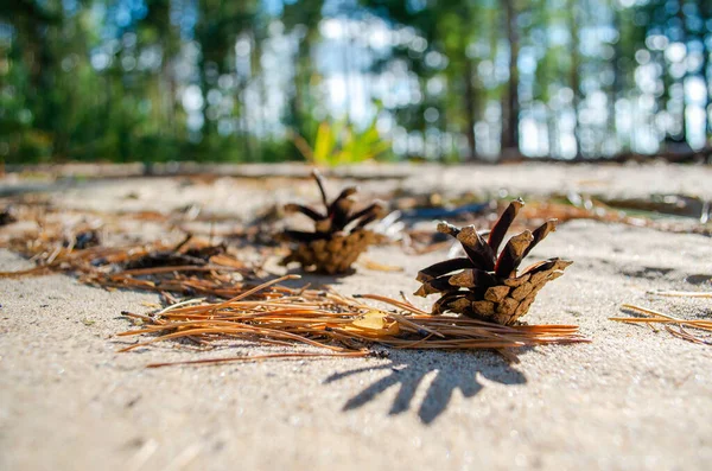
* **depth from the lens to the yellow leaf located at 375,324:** 20.7 cm
